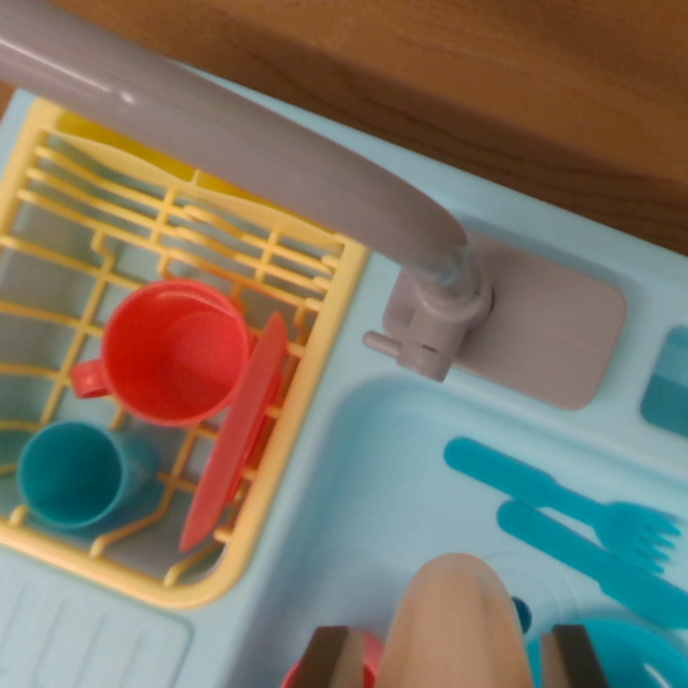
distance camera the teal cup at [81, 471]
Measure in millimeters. 390 mm.
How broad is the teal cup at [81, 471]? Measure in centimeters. 5.4 cm.
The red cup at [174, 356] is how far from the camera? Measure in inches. 16.0 in.
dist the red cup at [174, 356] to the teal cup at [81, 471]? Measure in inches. 2.4 in.
